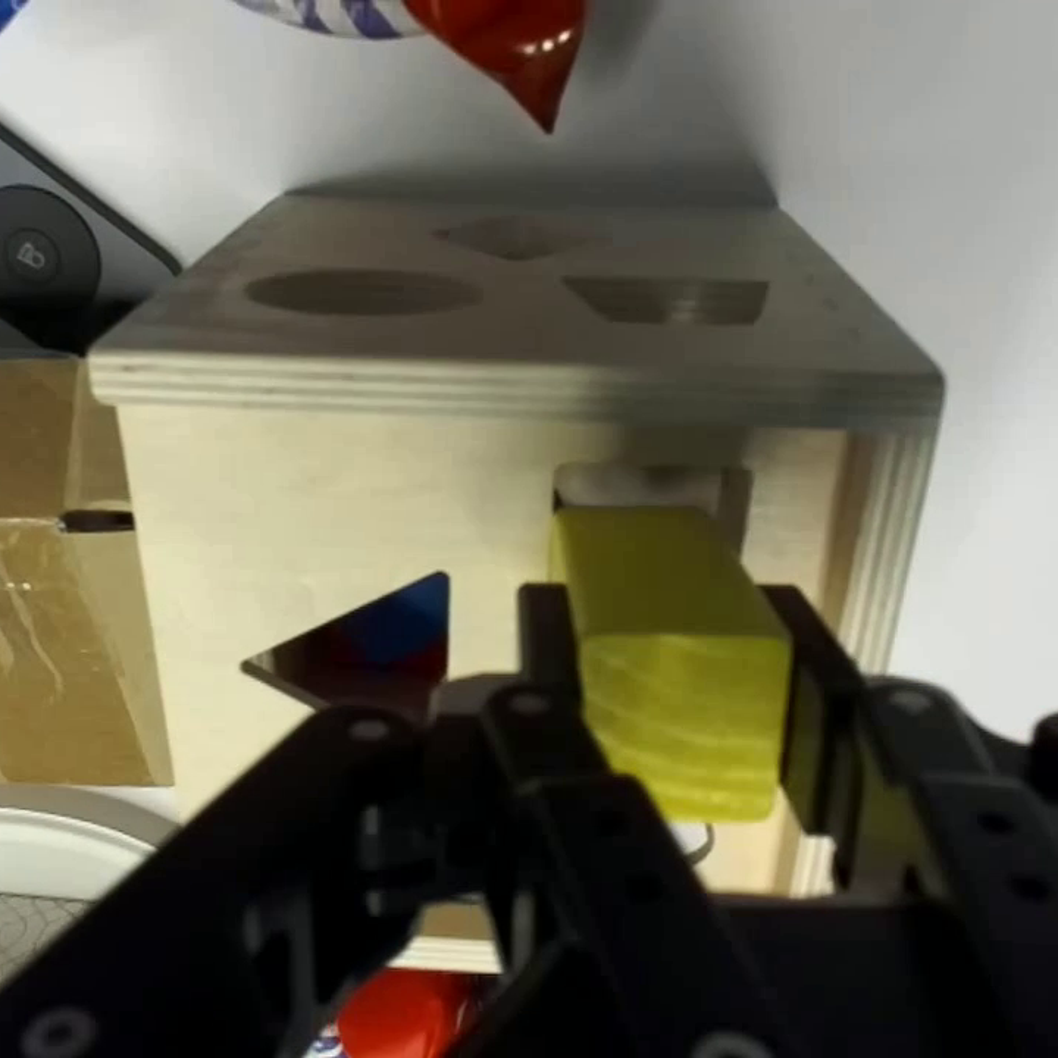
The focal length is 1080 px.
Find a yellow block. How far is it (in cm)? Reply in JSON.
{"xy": [686, 656], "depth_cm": 14.3}
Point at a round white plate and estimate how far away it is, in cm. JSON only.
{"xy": [0, 839], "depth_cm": 40.7}
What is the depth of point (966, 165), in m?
0.287
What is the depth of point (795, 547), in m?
0.189
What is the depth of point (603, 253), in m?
0.245
